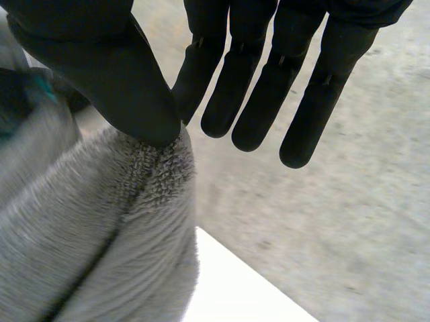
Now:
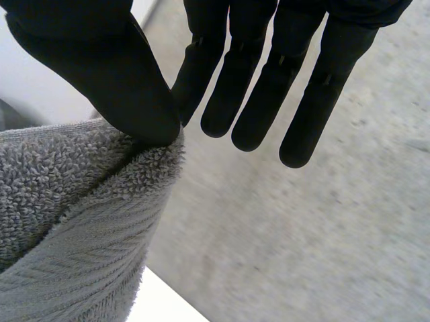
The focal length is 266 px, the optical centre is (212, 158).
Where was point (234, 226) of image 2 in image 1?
[239, 157]
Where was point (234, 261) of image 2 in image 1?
[238, 189]
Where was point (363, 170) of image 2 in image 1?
[370, 101]
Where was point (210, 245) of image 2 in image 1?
[217, 174]
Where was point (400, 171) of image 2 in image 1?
[409, 102]
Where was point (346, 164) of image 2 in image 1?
[354, 95]
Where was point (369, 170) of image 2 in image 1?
[377, 102]
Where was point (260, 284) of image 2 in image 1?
[262, 209]
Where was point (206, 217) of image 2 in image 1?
[213, 149]
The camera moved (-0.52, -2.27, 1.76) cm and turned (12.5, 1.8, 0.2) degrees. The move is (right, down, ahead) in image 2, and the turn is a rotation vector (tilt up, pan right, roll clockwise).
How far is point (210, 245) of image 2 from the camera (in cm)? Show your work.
In image 1: (217, 174)
Lens distortion: small
With the camera's turn undone = (217, 174) rotated by (-12.5, -1.8, -0.2) degrees = (209, 234)
Disparity in y = 234 - 245 = -11 px
Pixels from centre = 234 - 158 = 76 px
Depth = (focal length * move down - pixels from centre * move ahead) / disparity = (266 * (-2.27) - 76 * 1.76) / (-11) = (-603.82 - 133.76) / (-11) = -737.58 / (-11) = 67.1 cm
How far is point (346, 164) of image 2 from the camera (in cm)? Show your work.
In image 1: (354, 95)
Lens distortion: small
With the camera's turn undone = (354, 95) rotated by (-12.5, -1.8, -0.2) degrees = (340, 154)
Disparity in y = 154 - 164 = -10 px
Pixels from centre = 154 - 158 = -4 px
Depth = (focal length * move down - pixels from centre * move ahead) / disparity = (266 * (-2.27) - (-4) * 1.76) / (-10) = (-603.82 - (-7.04)) / (-10) = -596.78 / (-10) = 59.7 cm
